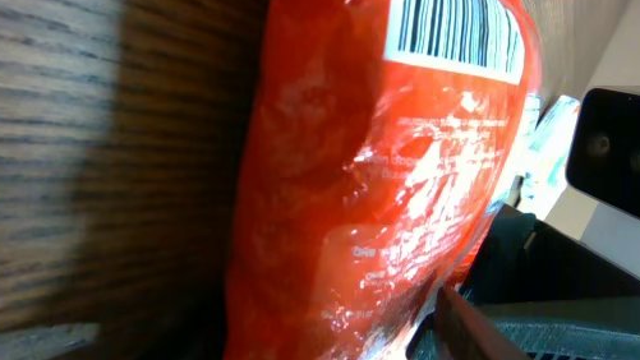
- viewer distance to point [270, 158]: 6.8 centimeters
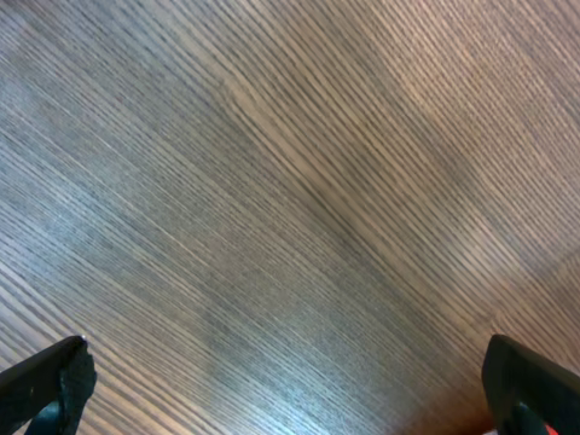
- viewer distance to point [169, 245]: 17.4 centimeters
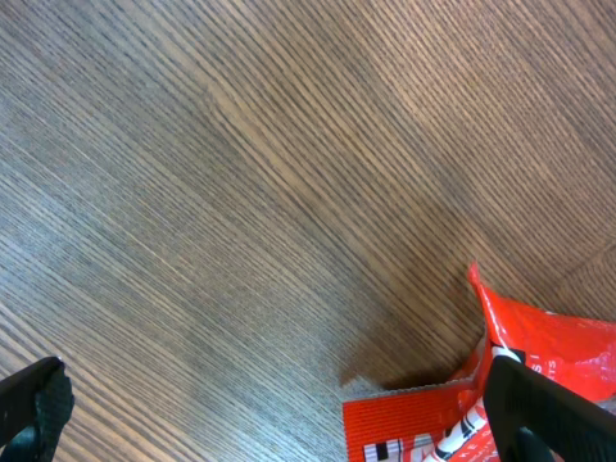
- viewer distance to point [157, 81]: 15.3 centimeters
